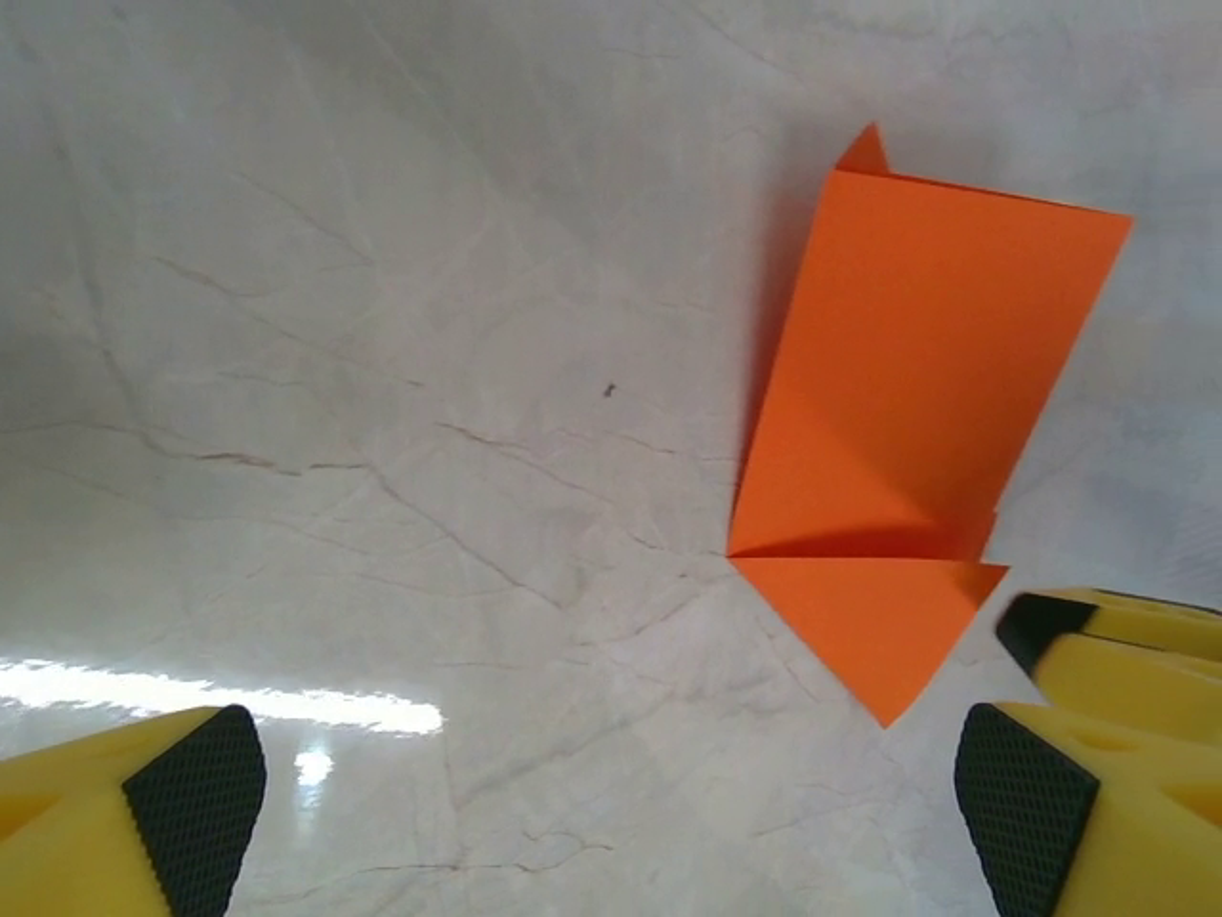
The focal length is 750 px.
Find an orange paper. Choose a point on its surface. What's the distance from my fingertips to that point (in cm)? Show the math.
Where the fingertips would meet: at (606, 744), depth ≈ 9.3 cm
Orange paper: at (944, 297), depth ≈ 19.1 cm
Forward = object depth - fingertip depth = 19.1 - 9.3 = 9.8 cm
Right of the fingertips ≈ 8.7 cm
Down from the fingertips ≈ -7.7 cm
Total distance = sqrt(forward^2 + right^2 + down^2) = sqrt(9.8^2 + 8.7^2 + (-7.7)^2) = 15.2 cm
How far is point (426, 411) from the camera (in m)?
0.141
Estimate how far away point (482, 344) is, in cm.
14.4
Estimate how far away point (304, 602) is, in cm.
13.7
